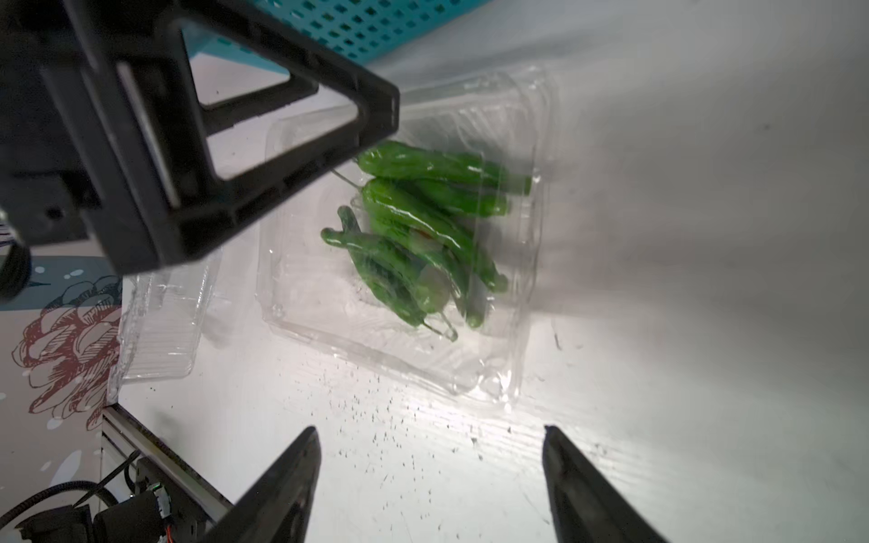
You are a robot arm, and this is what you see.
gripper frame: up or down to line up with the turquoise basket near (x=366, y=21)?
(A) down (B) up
(B)
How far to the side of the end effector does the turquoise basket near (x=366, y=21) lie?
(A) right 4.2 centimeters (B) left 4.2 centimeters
(B)
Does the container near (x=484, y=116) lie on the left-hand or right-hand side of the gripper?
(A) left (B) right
(B)
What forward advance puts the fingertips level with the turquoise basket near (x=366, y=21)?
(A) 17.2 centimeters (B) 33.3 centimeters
(A)
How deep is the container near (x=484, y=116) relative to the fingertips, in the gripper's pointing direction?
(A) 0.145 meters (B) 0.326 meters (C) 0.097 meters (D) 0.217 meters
(A)
